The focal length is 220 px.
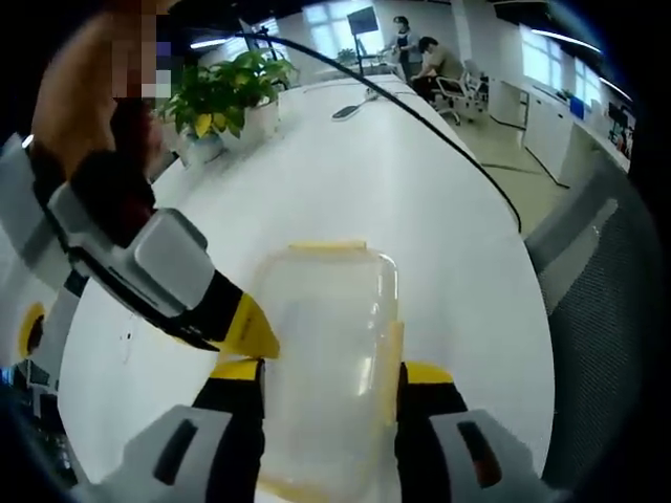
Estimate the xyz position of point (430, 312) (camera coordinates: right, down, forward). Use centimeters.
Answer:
(9.2, 5.0, 19.0)

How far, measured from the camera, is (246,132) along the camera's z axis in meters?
0.496

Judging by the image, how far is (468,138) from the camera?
6.636 feet

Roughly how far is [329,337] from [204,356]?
0.150 meters

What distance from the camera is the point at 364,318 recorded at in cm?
20.3

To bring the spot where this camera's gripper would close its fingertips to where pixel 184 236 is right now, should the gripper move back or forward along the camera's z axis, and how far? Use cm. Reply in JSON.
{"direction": "back", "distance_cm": 6.9}

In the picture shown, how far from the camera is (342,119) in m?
0.544

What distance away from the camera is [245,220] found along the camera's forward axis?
337 millimetres

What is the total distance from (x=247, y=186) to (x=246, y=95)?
268 millimetres

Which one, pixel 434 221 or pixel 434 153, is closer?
pixel 434 221

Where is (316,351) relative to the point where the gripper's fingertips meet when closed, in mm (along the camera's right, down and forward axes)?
(-13, 35, 68)

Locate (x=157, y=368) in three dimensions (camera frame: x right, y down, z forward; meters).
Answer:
(-0.240, 0.149, 0.204)

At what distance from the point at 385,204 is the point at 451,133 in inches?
12.90

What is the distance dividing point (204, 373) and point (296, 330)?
12.3 cm

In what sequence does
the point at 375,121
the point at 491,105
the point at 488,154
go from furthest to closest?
the point at 491,105, the point at 488,154, the point at 375,121

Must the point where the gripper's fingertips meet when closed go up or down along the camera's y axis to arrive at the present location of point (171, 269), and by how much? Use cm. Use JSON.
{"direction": "up", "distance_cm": 4.7}

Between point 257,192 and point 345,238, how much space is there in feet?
0.712

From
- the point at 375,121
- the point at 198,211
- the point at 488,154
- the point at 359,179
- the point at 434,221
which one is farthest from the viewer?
the point at 488,154

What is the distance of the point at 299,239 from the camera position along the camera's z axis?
28.3 centimetres

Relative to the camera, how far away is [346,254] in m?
0.252

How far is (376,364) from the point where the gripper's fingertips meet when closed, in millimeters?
76

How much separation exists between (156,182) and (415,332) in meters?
1.120

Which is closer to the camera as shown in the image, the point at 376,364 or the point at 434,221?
the point at 376,364

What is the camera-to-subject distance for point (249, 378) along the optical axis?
8.0cm

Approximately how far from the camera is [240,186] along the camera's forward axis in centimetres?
41.8

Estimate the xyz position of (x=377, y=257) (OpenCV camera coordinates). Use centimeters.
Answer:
(5.0, -0.3, 24.1)

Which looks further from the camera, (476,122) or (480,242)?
(476,122)
